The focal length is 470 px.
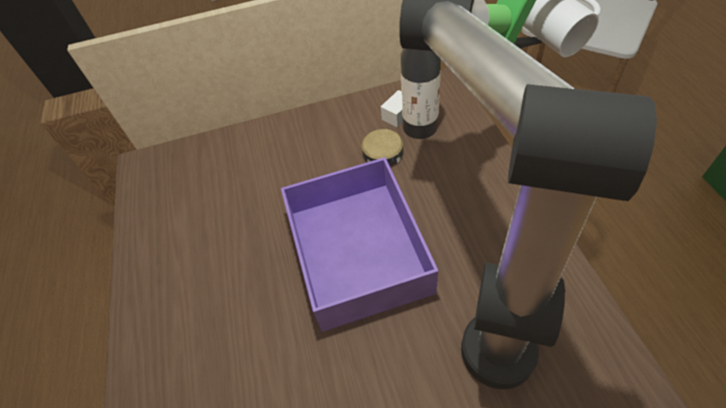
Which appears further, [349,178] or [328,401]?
[349,178]

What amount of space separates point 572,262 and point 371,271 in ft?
1.123

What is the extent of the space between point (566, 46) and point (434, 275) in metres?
0.458

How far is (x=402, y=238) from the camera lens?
853mm

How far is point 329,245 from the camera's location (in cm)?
85.9

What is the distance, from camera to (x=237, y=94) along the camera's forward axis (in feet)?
3.877

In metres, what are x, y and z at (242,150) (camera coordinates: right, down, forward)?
(-0.266, -0.118, 1.029)

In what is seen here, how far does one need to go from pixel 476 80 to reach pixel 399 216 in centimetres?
43.1

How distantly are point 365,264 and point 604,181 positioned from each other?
522 millimetres

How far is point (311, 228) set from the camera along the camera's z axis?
0.885 m

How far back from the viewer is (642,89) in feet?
7.479

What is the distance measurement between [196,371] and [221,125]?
2.289ft

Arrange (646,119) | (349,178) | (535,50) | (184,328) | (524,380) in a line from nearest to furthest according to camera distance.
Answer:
(646,119), (524,380), (184,328), (349,178), (535,50)

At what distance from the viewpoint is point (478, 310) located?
548 mm

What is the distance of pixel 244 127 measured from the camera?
1.073 m

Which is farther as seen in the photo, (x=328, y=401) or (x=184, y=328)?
(x=184, y=328)

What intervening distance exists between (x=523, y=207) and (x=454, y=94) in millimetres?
696

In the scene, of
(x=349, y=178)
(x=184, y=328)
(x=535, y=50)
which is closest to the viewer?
(x=184, y=328)

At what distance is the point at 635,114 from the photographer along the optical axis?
0.341 meters

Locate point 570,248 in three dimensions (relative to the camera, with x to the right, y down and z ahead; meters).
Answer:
(0.199, 0.043, 0.449)

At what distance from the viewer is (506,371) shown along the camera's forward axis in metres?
0.668

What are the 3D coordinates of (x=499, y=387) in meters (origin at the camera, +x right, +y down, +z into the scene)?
(0.197, 0.267, 0.680)
